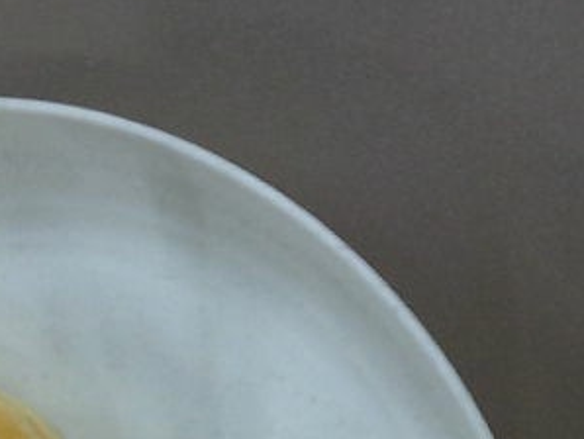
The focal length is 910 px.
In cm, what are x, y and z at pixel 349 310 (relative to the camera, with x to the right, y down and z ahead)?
(1.0, 1.6, 15.7)

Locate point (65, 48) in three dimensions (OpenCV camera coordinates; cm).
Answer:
(-4.4, -3.4, 18.5)

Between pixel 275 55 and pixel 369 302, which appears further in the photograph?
pixel 275 55

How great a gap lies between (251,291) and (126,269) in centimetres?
2.6

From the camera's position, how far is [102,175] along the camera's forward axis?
16.7cm

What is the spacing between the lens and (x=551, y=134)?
15.8 centimetres

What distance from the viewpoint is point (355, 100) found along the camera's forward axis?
0.553 ft

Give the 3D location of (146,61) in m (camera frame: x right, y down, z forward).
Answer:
(-0.028, -0.031, 0.180)

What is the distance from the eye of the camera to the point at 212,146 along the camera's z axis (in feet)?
0.581

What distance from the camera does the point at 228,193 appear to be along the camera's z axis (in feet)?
0.511

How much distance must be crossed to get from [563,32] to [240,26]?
6.1cm

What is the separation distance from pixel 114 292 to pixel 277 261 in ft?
0.119

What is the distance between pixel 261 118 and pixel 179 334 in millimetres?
44

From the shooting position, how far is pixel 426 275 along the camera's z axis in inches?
6.53

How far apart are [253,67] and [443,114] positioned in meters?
0.038

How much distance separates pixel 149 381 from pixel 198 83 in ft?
0.190

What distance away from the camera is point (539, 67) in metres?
0.159

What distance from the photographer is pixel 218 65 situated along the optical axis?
6.93 inches

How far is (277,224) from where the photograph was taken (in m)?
0.154
